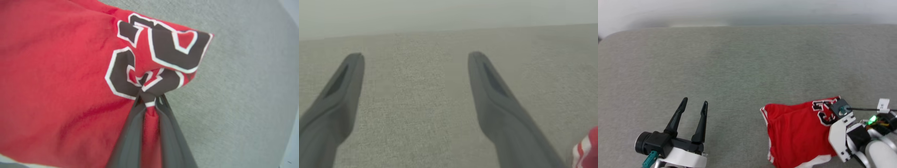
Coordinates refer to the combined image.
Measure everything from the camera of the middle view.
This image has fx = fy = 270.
### How far does the camera sit from point (332, 117)? Tell me briefly.
Close to 0.074 m.

### How far does point (496, 5) lie from the point of view of this shot? Answer in a sentence.
Point (496, 5) sits about 0.689 m away.

### Using depth, how far is point (496, 5) from point (416, 142)? Tell me briefly.
0.531 m or so.

